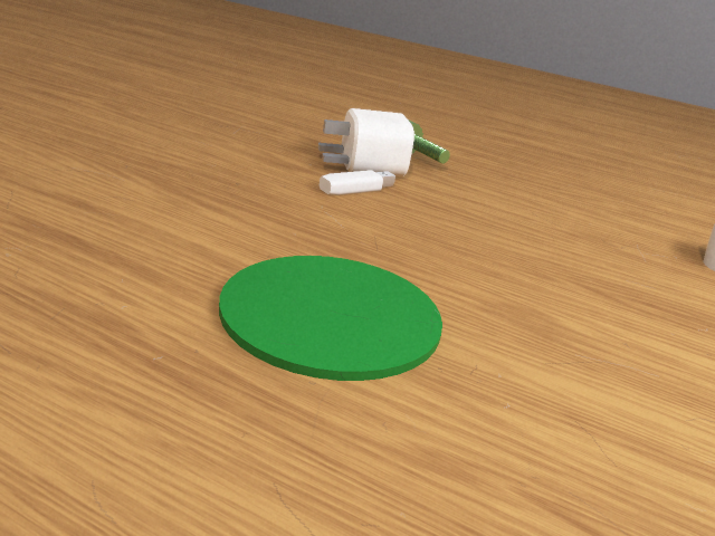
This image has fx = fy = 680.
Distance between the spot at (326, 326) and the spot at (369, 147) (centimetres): 19.0
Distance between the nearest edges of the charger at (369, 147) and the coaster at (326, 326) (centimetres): 12.6
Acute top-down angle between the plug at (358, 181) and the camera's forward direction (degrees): 51
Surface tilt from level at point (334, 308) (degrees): 0
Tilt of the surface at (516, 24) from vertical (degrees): 0
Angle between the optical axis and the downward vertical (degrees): 64
